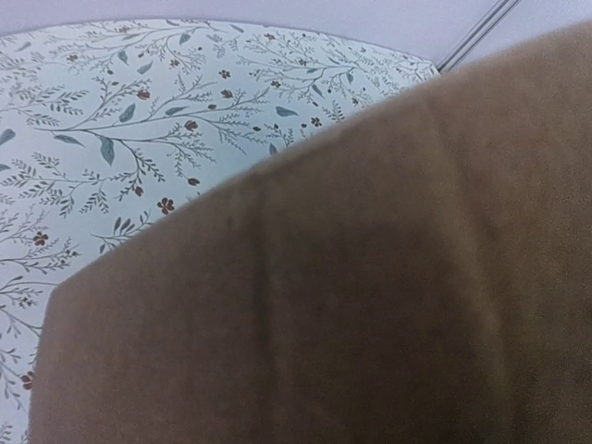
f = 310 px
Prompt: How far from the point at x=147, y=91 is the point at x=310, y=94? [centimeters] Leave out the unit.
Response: 23.0

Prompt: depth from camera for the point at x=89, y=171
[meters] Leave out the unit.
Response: 0.266

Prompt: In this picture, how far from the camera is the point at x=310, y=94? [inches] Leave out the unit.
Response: 17.4

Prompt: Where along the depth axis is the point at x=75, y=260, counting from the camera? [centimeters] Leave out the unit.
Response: 23.0

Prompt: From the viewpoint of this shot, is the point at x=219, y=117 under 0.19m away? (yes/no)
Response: No.

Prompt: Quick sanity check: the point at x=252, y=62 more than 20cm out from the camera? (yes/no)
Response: Yes.

